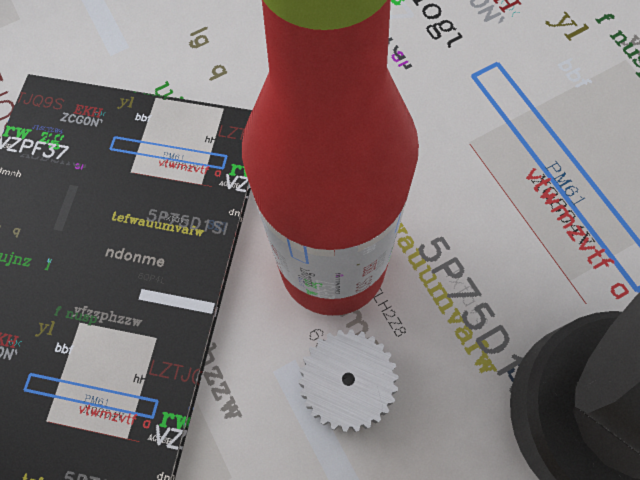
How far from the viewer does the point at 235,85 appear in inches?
14.41

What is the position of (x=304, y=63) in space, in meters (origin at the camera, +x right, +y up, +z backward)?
(-0.004, 0.040, -0.131)

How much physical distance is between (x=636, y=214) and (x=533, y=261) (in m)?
0.07

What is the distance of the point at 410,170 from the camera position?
187 mm

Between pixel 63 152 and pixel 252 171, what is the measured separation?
205 mm

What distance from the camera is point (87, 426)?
11.42 inches

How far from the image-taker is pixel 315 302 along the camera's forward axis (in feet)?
0.96

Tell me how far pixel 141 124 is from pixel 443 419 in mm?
241

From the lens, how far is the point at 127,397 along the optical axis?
0.29 metres

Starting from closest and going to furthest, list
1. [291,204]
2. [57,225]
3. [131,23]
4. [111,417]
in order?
[291,204]
[111,417]
[57,225]
[131,23]

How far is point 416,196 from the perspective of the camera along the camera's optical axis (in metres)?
0.34

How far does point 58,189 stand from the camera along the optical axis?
0.33 metres

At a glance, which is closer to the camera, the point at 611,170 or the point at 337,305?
the point at 337,305

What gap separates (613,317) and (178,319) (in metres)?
0.22

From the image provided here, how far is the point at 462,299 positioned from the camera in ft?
1.04

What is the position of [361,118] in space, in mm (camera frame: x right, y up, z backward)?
(11, 32, -154)

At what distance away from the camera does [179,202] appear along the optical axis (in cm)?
32.9

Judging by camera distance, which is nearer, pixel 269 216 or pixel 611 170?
pixel 269 216

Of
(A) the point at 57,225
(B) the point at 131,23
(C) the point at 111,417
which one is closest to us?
(C) the point at 111,417

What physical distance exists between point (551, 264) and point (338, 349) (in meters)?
0.13

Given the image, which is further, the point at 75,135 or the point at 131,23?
the point at 131,23

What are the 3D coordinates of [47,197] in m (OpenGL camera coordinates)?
(-0.158, 0.025, -0.333)

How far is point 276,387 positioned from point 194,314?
0.06 metres
